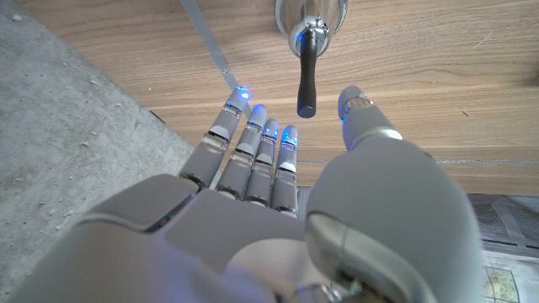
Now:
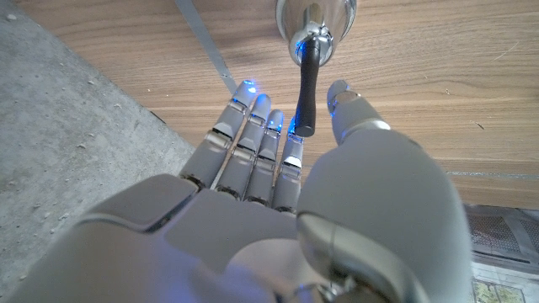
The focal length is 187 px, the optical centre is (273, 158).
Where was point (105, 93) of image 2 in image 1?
[106, 92]
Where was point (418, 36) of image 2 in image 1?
[405, 28]
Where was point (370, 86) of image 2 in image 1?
[362, 77]
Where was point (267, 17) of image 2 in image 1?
[266, 13]
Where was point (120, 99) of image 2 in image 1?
[121, 99]
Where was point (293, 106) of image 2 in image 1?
[291, 100]
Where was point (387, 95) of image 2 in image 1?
[379, 86]
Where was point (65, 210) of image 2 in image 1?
[69, 208]
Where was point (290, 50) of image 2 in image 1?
[290, 43]
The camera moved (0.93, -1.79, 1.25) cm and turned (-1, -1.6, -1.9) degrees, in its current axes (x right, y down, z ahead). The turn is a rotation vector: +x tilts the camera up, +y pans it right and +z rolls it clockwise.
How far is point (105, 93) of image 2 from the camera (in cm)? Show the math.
Same point in image 1: (106, 92)
Lens distortion: small, but non-square pixels can throw off triangulation
Depth ≈ 32.5 cm
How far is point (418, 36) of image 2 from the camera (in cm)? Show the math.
Same point in image 1: (405, 28)
Lens distortion: small, but non-square pixels can throw off triangulation
Depth ≈ 19.0 cm
